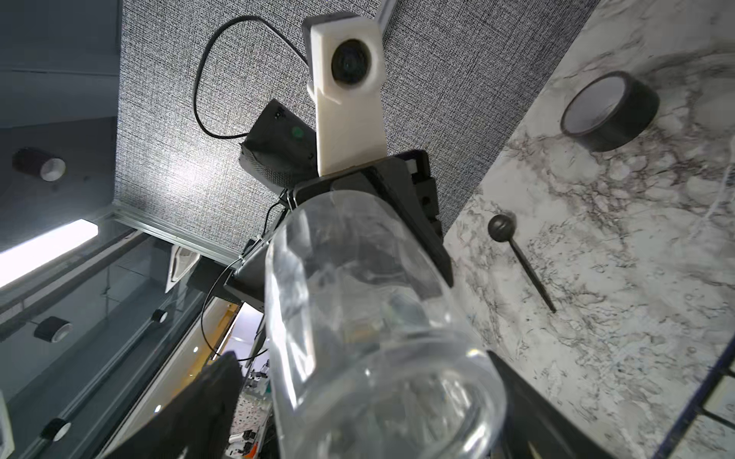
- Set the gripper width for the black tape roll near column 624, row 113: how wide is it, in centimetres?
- 10.1 cm.
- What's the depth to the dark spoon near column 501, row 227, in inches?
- 19.6 in.
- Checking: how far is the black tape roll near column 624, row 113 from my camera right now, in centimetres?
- 33.8 cm.
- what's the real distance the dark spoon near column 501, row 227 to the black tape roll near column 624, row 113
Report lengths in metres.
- 0.226 m.
